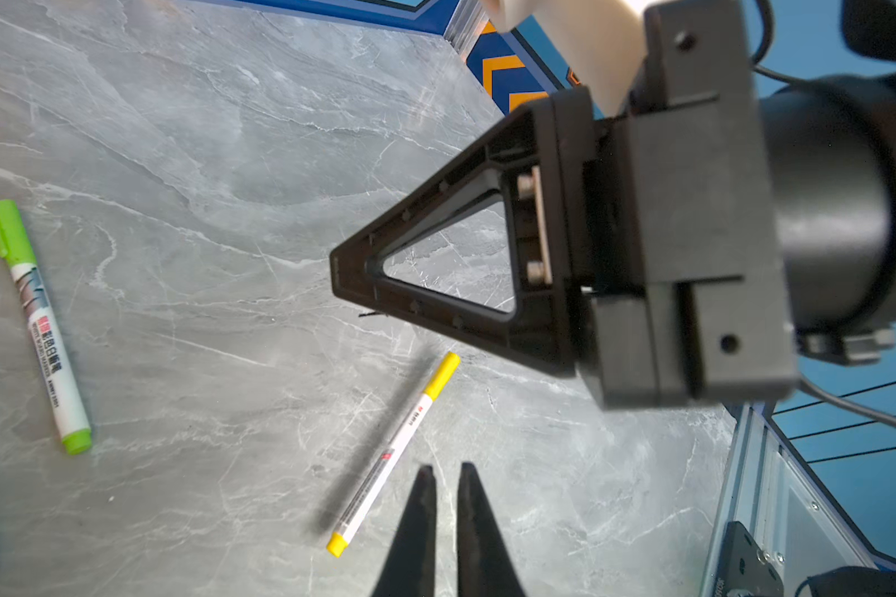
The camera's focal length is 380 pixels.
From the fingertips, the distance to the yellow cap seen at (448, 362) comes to 20.3 cm.
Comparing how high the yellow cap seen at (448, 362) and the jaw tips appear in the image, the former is higher.
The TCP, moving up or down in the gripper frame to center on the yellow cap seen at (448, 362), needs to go 10.7 cm down.
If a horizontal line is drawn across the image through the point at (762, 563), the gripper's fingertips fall above it.
